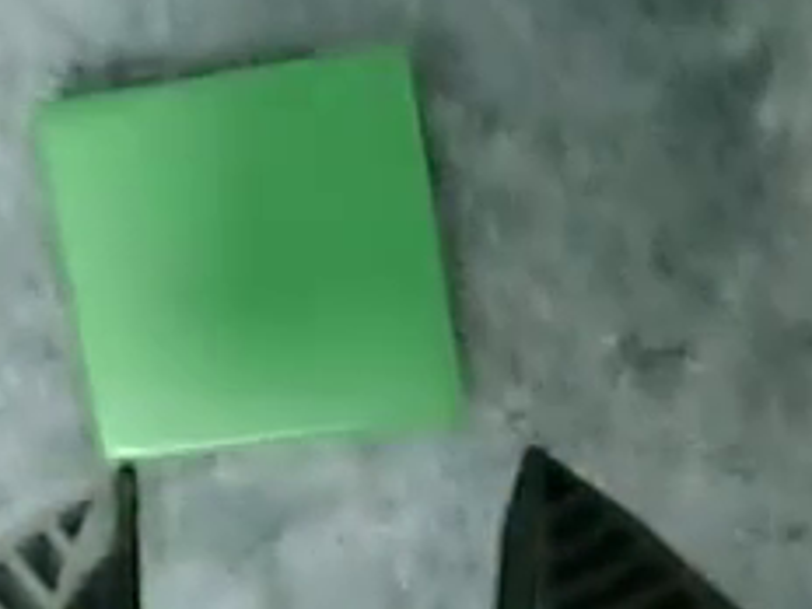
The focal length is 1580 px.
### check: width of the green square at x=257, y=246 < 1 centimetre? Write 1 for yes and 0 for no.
0

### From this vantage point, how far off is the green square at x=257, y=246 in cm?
Around 14.4 centimetres.

